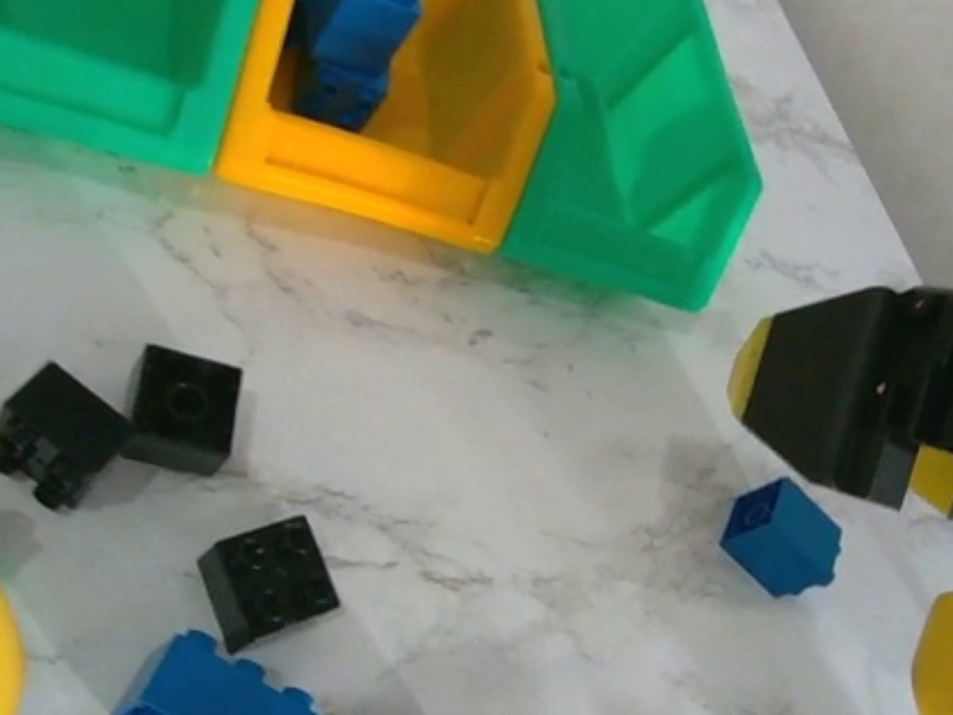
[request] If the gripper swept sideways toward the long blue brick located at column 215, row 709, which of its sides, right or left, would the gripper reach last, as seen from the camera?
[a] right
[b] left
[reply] [b] left
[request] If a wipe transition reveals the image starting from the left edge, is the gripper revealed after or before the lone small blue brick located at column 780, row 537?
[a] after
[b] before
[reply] [b] before
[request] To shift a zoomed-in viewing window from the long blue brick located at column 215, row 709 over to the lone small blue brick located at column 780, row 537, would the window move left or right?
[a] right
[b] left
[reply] [a] right
